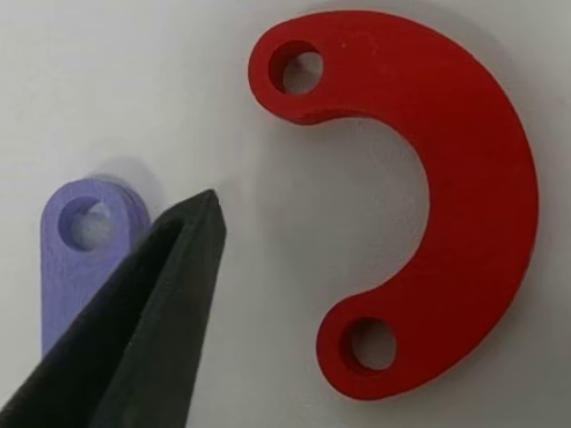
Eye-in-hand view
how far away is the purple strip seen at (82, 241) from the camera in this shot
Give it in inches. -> About 6.0 inches
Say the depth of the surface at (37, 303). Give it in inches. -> About 6.1 inches
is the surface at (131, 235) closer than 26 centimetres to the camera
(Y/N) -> Y
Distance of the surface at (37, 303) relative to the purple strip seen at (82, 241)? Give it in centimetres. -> About 1.6 centimetres
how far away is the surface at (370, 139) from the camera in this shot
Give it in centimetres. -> About 13.7 centimetres
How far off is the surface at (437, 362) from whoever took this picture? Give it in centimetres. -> About 12.1 centimetres
